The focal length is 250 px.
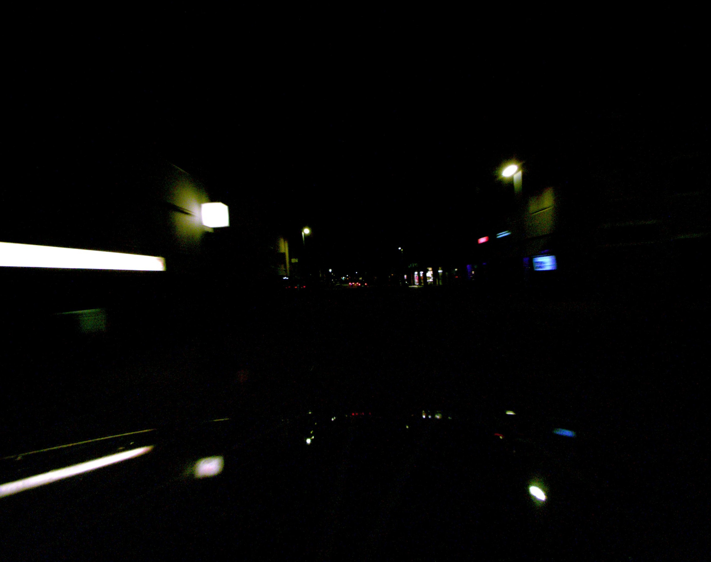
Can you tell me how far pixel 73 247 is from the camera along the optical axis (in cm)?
201

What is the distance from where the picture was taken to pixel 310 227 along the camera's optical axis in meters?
46.5

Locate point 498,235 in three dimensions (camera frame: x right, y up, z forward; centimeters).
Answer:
(885, 302, 1566)

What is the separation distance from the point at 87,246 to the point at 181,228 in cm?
713

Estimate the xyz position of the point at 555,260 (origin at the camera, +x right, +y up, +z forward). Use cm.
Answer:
(897, 104, 1131)

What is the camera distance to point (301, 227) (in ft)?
101

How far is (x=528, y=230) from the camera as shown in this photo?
13.0 m

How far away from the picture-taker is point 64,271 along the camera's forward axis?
484 cm

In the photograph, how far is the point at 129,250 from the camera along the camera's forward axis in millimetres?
6299

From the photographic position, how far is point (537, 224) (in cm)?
1234

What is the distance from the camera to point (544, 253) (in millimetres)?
12207

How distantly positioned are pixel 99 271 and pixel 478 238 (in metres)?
20.1

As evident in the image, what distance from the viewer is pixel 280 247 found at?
19713 millimetres

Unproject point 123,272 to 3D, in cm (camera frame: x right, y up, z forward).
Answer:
(-564, 27, 603)

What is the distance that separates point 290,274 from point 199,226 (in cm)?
1377
